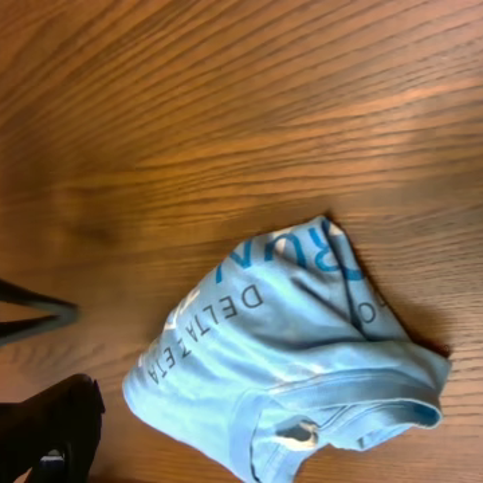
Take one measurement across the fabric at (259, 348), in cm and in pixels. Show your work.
Real size ≈ 15.3 cm
Opposite edges: (203, 279), (340, 447)
Apparent size = √((340 − 203)² + (447 − 279)²) = 217 px
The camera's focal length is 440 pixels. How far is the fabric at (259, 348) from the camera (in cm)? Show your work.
Depth = focal length × real size ÷ apparent size = 440 × 15.3 ÷ 217 = 31.0 cm
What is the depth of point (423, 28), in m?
0.240
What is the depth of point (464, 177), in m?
0.258
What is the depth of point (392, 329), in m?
0.296
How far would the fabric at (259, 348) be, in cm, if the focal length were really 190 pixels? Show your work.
Depth = focal length × real size ÷ apparent size = 190 × 15.3 ÷ 217 = 13.4 cm
